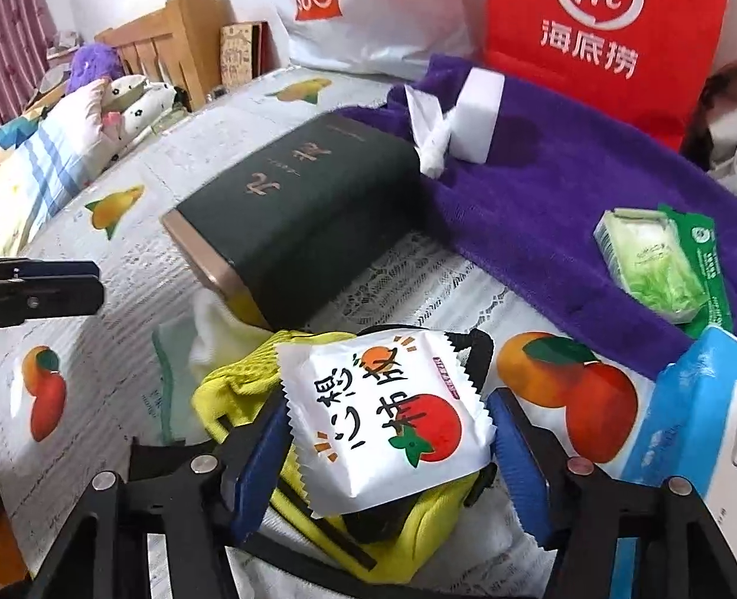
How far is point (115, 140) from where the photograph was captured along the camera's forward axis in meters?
0.807

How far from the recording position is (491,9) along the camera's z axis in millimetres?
265

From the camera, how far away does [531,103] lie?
0.924ft

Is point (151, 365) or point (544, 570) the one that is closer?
point (544, 570)

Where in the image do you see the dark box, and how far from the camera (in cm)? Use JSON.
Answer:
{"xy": [303, 205], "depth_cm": 15.3}

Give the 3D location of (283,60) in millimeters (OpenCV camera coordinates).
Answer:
(-197, -525, 662)

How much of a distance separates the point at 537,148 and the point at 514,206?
9.1 centimetres

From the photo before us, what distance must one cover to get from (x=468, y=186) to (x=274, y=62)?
0.705 meters

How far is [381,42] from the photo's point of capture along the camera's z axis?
0.313m

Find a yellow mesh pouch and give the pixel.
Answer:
(244, 383)

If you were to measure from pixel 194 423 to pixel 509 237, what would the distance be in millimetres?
184

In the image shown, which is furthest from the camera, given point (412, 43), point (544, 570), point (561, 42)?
point (412, 43)

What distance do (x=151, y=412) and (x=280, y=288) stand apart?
10.4 centimetres

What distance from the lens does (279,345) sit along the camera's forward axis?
0.405 ft

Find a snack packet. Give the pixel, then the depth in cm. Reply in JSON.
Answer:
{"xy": [385, 418], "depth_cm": 10.9}

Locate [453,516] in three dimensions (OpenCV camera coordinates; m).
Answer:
(0.028, 0.074, 0.106)

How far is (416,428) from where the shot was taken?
0.106 metres

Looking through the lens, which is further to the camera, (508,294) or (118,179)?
(118,179)

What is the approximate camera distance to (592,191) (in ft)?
0.761

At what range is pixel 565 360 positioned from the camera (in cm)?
16.5
